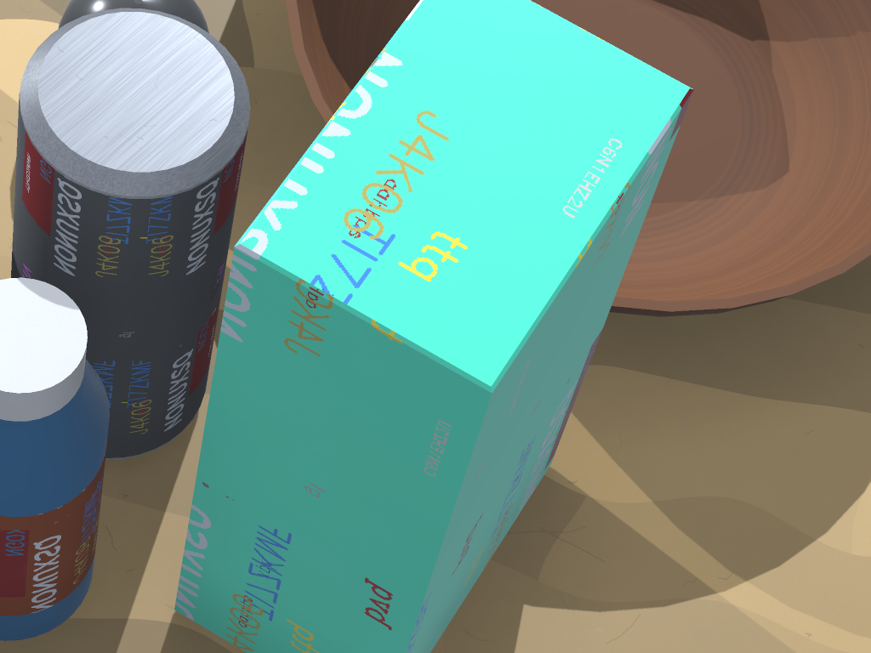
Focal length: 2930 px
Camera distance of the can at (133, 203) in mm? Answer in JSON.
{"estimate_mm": 665}
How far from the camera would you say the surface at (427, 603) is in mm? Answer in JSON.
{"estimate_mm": 690}
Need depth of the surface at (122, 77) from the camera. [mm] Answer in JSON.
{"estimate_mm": 674}
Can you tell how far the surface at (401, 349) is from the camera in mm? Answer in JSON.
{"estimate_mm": 601}
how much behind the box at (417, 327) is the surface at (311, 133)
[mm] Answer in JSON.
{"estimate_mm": 236}
